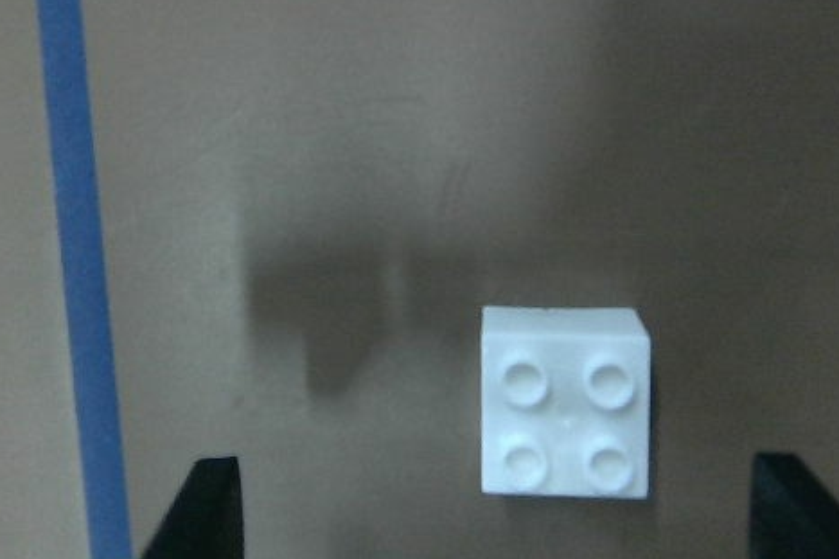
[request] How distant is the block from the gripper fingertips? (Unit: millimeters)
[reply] Estimated at 22 millimetres.
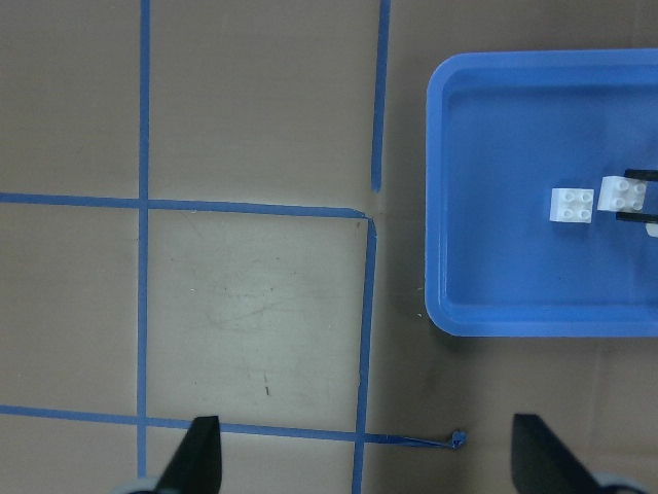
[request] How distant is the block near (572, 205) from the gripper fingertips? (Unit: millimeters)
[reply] Estimated at 377 millimetres.
